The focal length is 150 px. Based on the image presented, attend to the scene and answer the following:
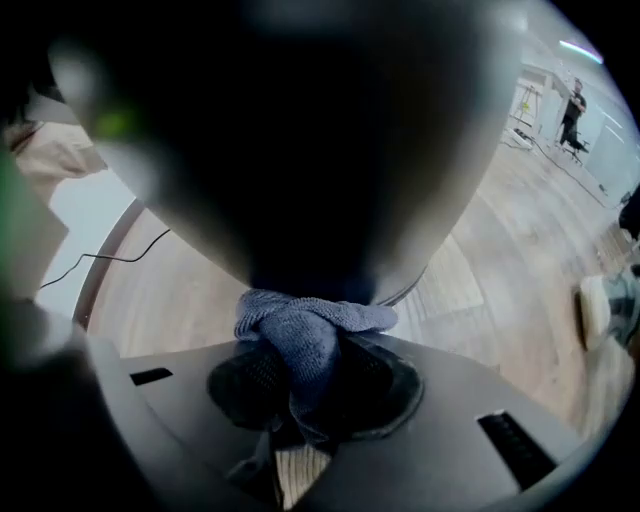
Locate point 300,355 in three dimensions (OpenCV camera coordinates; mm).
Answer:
(-10, 53, 69)

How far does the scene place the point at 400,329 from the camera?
0.103 meters

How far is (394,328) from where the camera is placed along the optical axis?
0.341ft

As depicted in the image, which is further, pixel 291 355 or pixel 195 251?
pixel 195 251

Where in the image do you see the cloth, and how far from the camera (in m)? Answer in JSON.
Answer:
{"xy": [299, 329], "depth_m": 0.073}

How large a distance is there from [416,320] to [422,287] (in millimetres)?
30

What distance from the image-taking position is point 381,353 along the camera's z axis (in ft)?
0.201

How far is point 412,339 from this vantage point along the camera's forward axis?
9.6 cm

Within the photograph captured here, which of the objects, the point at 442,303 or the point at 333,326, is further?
the point at 442,303

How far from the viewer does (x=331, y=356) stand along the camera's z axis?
0.073 meters

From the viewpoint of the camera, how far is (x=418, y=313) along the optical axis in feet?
0.346

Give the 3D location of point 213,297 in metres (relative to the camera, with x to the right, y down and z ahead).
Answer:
(-0.124, 0.053, 0.153)

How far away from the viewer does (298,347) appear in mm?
70

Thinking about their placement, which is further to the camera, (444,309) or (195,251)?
(195,251)

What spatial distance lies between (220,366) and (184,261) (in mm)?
241

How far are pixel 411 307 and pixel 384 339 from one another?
0.171 feet

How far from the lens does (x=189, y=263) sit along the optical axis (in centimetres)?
19.5
